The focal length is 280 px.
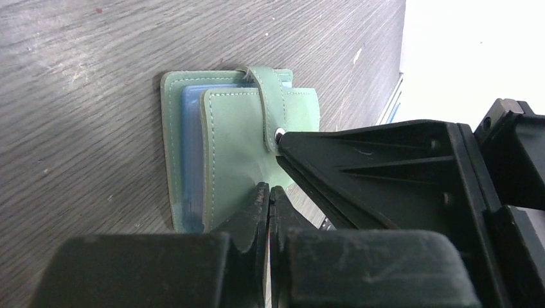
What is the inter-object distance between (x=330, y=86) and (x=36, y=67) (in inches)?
8.97

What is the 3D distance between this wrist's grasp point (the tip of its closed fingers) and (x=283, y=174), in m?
0.017

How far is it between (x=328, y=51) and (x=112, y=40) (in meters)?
0.192

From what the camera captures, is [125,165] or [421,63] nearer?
[125,165]

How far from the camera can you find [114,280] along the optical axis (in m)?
0.031

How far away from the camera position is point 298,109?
0.170 m

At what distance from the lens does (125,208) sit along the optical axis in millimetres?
109

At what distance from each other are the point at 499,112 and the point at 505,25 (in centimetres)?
52.6

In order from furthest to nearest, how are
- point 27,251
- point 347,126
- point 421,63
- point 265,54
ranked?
point 421,63
point 347,126
point 265,54
point 27,251

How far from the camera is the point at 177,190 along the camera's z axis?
0.418 ft

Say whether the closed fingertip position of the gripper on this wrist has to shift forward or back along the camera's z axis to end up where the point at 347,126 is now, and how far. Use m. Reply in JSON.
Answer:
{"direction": "forward", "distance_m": 0.189}

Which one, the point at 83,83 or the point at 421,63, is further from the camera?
the point at 421,63

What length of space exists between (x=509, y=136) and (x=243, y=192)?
0.370 feet

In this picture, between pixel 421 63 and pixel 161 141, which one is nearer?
pixel 161 141

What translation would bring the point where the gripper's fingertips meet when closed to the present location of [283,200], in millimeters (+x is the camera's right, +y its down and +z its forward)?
(7, 0, -36)

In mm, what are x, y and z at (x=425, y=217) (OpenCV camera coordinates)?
(59, 24, 106)

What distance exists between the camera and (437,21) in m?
0.517

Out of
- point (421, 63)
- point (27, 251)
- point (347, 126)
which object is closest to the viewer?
point (27, 251)

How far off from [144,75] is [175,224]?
6.9 cm

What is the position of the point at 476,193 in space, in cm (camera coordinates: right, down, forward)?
(7.3, 1.3, 9.8)

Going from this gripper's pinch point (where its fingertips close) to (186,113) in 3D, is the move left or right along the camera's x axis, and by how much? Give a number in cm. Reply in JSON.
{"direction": "left", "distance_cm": 3.4}

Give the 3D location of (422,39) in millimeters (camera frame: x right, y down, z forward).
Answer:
(300, -233, 549)

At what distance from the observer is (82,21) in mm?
84

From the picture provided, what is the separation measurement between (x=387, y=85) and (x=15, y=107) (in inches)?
20.38

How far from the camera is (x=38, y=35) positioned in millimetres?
76

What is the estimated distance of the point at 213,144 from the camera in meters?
0.117

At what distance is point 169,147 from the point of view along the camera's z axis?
0.390 ft
